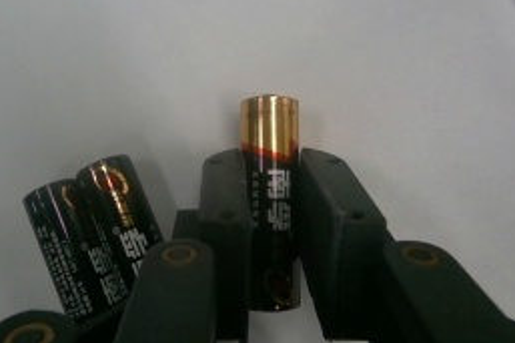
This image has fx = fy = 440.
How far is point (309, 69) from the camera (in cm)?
11.8
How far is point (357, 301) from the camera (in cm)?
7.4
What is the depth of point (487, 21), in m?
0.117
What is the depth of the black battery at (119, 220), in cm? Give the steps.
True span ≈ 1.2 cm
Edges: (102, 229), (149, 206)
Span in the image = sqrt((149 - 102)^2 + (229 - 206)^2) = 52 px
Depth = focal length * true span / span in the image = 440 * 1.2 / 52 = 10.2 cm
